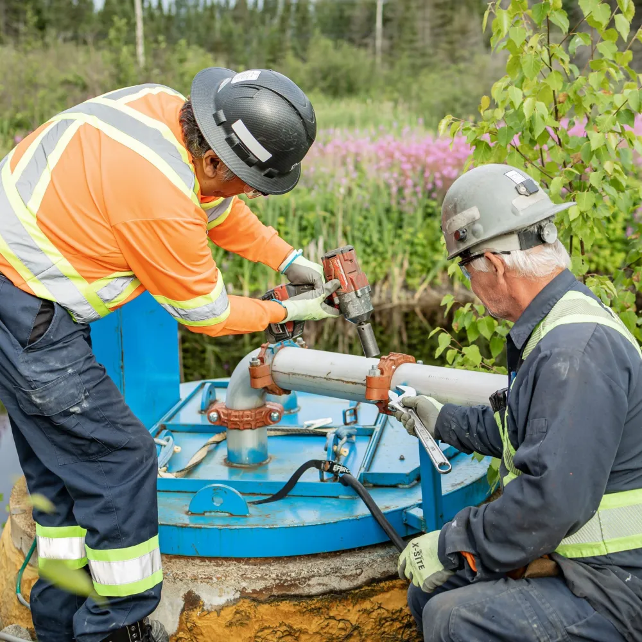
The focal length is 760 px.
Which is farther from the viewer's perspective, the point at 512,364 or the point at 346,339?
the point at 346,339

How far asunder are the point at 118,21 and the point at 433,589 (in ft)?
47.1

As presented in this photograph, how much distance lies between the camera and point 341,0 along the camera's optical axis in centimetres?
2845

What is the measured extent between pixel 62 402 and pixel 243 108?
3.35 ft

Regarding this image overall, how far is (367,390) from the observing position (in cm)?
269

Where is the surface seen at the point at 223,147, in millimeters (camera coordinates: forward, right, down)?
(2320, -298, -528)

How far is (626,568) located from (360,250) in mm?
6086

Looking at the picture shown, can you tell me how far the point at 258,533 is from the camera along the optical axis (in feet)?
8.53

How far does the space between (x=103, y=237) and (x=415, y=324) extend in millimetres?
5114

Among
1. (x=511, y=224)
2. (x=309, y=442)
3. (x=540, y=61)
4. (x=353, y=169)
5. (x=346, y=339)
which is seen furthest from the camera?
(x=353, y=169)

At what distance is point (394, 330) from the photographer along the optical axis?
271 inches

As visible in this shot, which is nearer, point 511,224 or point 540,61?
point 511,224

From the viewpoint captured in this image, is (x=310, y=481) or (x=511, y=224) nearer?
(x=511, y=224)

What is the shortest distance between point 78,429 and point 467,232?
125 centimetres

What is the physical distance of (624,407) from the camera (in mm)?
1673

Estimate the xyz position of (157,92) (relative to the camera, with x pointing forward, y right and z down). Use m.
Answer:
(2.43, -0.52, -0.73)

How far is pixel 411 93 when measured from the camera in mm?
17312

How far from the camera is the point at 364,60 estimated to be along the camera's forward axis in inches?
790

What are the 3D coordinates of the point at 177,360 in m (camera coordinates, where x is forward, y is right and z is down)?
(3.71, -0.70, 0.19)

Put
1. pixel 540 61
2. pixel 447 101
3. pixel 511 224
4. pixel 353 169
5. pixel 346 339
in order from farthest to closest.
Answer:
pixel 447 101
pixel 353 169
pixel 346 339
pixel 540 61
pixel 511 224

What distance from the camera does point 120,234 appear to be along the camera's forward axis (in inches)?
86.1

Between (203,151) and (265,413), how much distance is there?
3.93ft

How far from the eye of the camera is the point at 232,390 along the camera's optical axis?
10.2ft
